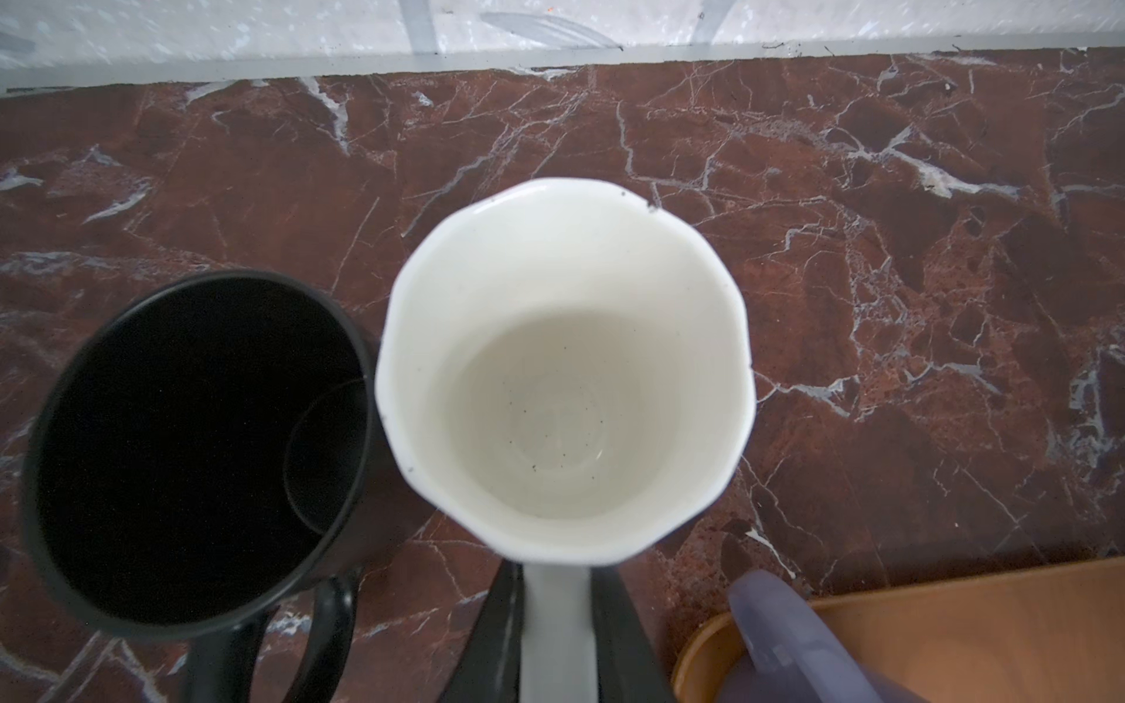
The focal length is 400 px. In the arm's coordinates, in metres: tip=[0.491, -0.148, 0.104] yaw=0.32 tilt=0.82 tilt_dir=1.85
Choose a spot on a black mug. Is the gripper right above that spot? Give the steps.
Black mug: pixel (217, 491)
Spot straight below the gripper: (557, 578)
Gap right in the image: about -0.119 m
Gap up in the image: about 0.020 m
Image right, in the arm's axes = (cos(yaw), sin(yaw)) = (cos(0.32), sin(0.32)) = (0.949, 0.315)
Image up, in the arm's axes = (-sin(yaw), cos(yaw)) = (-0.315, 0.949)
Move = gap right * image right + gap up * image up = -0.119 * (0.949, 0.315) + 0.020 * (-0.315, 0.949) = (-0.119, -0.019) m
Goal = tip + move = (0.491, -0.148) + (-0.119, -0.019) = (0.372, -0.167) m
Distance to move = sqrt((-0.119)^2 + (-0.019)^2) = 0.121 m
Lined up (within 0.02 m)? 0.121 >= 0.02, so no
